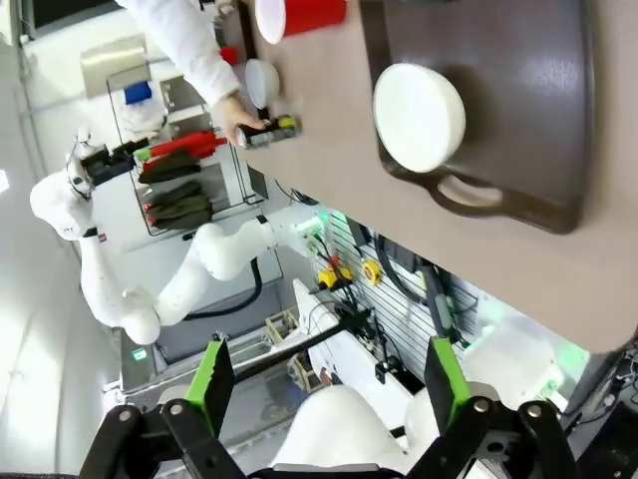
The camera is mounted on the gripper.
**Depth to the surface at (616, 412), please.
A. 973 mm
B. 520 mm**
A

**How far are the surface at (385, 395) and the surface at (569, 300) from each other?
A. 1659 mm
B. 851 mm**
B

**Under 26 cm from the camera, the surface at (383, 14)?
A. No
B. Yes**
A

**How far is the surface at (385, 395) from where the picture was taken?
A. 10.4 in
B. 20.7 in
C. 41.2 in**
C

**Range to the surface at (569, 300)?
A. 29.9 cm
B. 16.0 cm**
A

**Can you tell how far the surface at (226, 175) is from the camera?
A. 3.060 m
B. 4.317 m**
B

